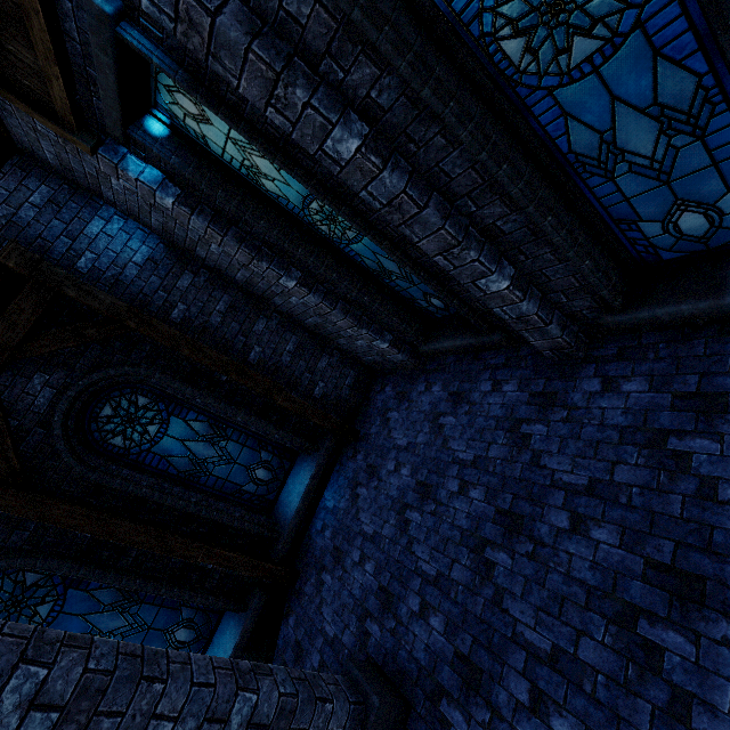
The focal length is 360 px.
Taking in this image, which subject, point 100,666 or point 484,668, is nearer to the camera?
point 100,666

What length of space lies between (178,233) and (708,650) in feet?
24.7

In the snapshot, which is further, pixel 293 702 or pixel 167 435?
pixel 167 435

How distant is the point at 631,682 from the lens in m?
2.69

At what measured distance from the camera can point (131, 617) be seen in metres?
6.16

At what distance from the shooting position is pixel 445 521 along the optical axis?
4.75 metres

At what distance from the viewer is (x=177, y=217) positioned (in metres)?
5.25

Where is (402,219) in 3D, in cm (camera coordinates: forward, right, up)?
(342, 35, 136)

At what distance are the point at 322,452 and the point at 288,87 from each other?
5915 mm

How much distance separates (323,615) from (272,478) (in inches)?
105

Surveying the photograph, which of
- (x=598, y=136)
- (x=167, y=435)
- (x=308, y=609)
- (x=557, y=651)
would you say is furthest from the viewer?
(x=167, y=435)

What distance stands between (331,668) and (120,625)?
3.75 metres

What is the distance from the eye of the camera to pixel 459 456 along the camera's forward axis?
5117 mm

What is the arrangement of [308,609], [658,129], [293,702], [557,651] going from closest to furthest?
[658,129] < [557,651] < [293,702] < [308,609]

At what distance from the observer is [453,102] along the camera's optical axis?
8.22ft

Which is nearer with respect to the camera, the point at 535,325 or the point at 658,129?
the point at 658,129

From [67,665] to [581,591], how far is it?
409cm

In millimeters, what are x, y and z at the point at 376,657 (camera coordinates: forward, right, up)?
(4559, 150, -3654)

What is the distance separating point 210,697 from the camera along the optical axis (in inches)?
119

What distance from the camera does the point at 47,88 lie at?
12.6ft

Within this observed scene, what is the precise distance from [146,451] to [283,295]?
3.63 metres

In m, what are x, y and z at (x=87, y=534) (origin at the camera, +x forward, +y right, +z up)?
(5.56, -4.23, -2.58)

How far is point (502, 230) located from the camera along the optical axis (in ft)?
11.2
